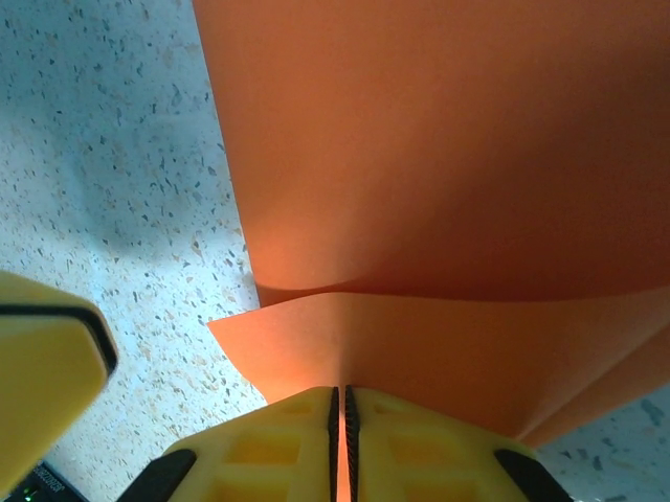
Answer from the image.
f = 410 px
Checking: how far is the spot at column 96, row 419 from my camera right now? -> 21.4 centimetres.
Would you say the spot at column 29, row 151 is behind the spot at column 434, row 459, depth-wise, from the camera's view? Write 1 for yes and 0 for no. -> 1
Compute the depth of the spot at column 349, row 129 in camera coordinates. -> 7.5 centimetres.
